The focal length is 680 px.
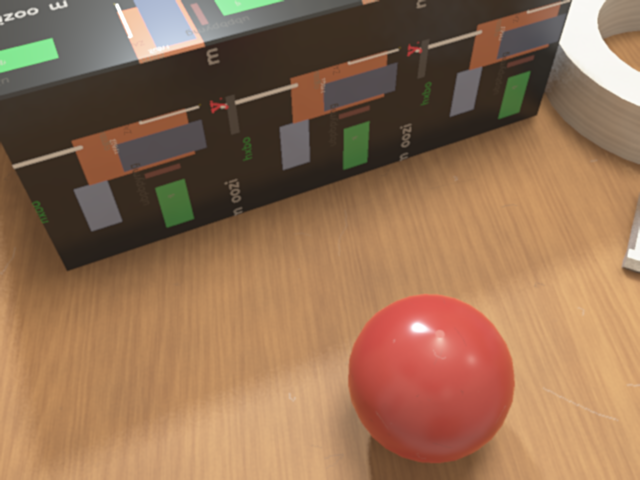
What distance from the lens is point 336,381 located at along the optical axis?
0.656ft

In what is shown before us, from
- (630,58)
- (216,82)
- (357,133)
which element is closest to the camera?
(216,82)

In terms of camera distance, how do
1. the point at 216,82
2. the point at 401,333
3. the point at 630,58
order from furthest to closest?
the point at 630,58
the point at 216,82
the point at 401,333

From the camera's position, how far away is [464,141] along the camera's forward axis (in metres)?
0.26

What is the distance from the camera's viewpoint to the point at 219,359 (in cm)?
20.5

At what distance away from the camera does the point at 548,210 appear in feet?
0.79

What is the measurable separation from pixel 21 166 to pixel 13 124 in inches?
0.57

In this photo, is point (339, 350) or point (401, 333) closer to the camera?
point (401, 333)

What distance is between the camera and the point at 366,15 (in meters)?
0.20

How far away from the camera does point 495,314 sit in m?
0.21

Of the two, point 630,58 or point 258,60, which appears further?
point 630,58

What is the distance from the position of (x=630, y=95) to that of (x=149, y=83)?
0.17m

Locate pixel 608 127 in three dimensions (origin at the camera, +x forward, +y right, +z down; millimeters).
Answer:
(253, 108, -42)

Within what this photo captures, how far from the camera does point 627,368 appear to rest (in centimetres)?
20.1

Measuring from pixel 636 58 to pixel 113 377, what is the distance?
0.25m

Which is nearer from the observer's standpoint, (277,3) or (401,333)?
(401,333)

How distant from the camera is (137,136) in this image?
0.20m

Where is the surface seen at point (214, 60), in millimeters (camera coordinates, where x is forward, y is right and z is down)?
(189, -29, -50)

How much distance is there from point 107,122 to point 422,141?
11.7cm

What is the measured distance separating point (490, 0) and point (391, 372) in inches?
4.99

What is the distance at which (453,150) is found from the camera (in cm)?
26.0

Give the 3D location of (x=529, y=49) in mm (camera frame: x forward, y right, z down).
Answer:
(240, 74, -68)

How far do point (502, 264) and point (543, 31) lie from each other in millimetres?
83
